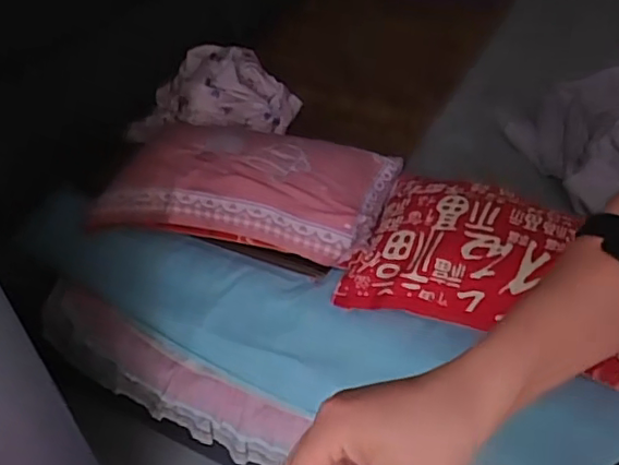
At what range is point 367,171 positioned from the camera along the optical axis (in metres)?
1.494

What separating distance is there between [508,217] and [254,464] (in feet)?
2.351

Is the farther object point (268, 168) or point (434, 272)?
point (268, 168)

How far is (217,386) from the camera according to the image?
1273mm

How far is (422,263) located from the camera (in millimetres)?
1208

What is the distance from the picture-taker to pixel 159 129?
1758mm

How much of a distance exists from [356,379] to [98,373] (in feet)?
1.947

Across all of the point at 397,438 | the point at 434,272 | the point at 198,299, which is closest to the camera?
the point at 397,438

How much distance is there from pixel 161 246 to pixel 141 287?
10.4cm

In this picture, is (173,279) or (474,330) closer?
(474,330)

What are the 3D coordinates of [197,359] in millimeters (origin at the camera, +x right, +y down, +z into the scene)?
(-228, 259, 1306)

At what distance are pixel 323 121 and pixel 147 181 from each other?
66.7cm

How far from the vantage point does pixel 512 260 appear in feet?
3.808

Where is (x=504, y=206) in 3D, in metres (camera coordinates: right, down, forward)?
(0.394, -0.052, 1.254)

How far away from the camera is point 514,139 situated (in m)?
1.763

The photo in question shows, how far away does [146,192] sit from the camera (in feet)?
4.744

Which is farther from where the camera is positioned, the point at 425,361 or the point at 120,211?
the point at 120,211

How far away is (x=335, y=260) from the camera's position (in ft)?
4.330

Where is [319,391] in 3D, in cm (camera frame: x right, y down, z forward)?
(2.1, 30.5, 122.5)

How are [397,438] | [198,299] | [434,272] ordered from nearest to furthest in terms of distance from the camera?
1. [397,438]
2. [434,272]
3. [198,299]

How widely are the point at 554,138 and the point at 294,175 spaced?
32.31 inches

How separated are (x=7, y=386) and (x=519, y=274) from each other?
2.773 ft

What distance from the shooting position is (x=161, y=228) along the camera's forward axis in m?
1.454
